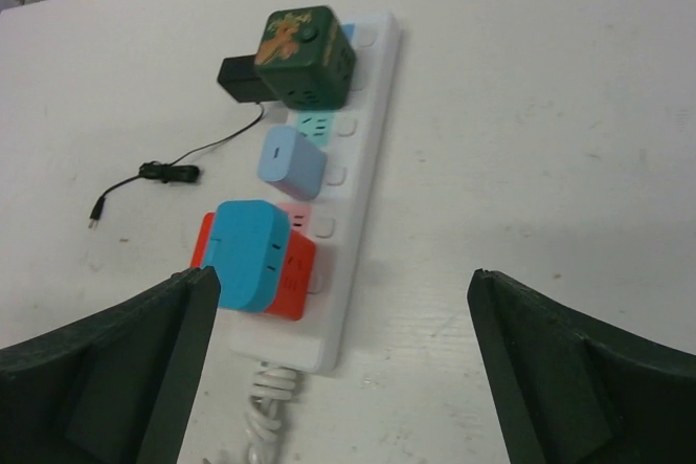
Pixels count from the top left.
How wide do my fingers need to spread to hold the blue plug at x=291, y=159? Roughly 5.0 centimeters
